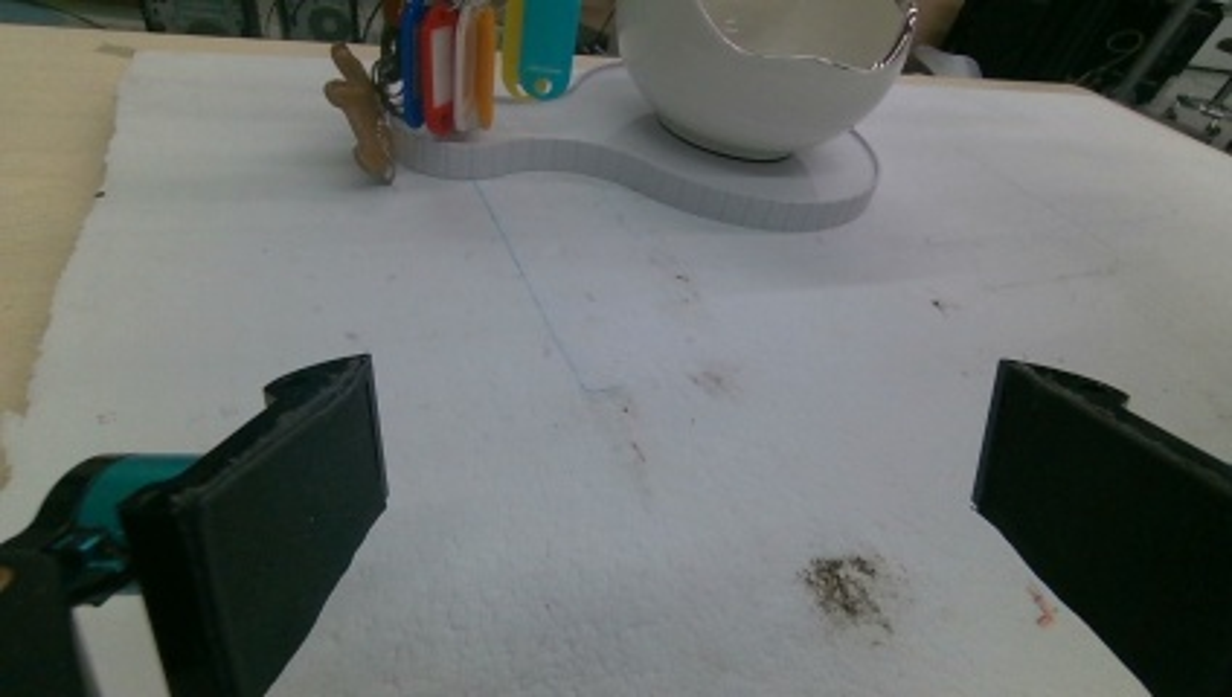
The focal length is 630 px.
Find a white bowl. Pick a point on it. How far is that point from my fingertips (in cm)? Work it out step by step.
Where the fingertips would meet: pixel (670, 390), depth ≈ 11.4 cm
White bowl: pixel (762, 74), depth ≈ 25.3 cm
Ahead = object depth - fingertip depth = 25.3 - 11.4 = 13.9 cm
Right of the fingertips ≈ 4.9 cm
Down from the fingertips ≈ -11.8 cm
Distance = √(ahead² + right² + down²) = √(13.9² + 4.9² + (-11.8)²) = 18.9 cm
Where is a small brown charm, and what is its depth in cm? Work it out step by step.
Location: (347, 94)
Opposite edges: (331, 50), (392, 178)
Apparent span = √((392 - 331)² + (178 - 50)²) = 142 px
True span ≈ 5.8 cm
Depth = focal length × true span / apparent span = 630 × 5.8 / 142 = 25.7 cm
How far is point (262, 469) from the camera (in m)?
0.063
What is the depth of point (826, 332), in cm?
24.1
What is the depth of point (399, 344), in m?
0.192
